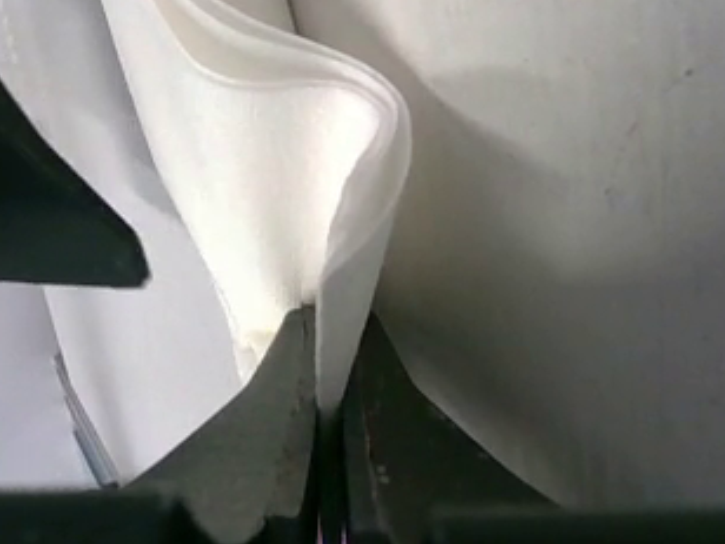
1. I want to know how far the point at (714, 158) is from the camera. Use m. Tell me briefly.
Roughly 0.081 metres from the viewpoint.
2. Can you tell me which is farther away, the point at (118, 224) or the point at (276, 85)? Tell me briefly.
Probably the point at (118, 224).
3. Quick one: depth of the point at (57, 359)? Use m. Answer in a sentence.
It's about 0.831 metres away.
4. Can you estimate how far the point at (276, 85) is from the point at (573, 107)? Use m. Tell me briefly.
About 0.055 metres apart.
